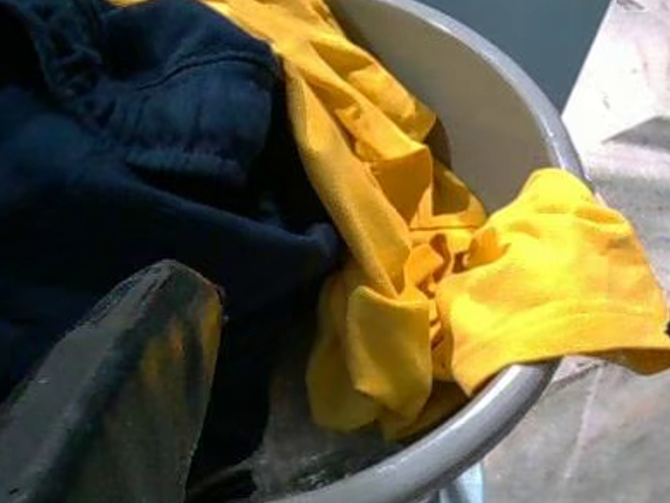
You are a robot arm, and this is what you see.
Verify: the grey basin @ column 431, row 448 has smaller depth from the camera than the surface at column 614, row 119.
Yes

